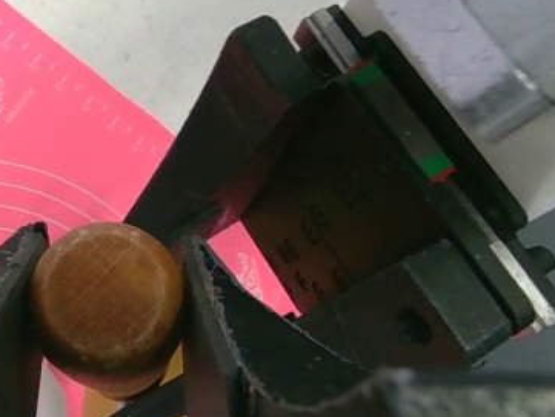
From the camera, how far is the surface at 26,348? Use centimeters. Return JSON.
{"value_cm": 11}
How far is the surface at 237,0 away from the surface at 411,320? Use centimeters. Return JSON.
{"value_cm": 36}
What is the depth value of the surface at 6,76? Use centimeters. Return JSON.
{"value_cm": 35}
Which lies at a shorter distance from the camera: the surface at 237,0 or the surface at 506,328? Return JSON.
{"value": "surface at 506,328"}
Estimate how far from the lens the surface at 411,320 is. Use centimeters. Return JSON.
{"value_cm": 14}
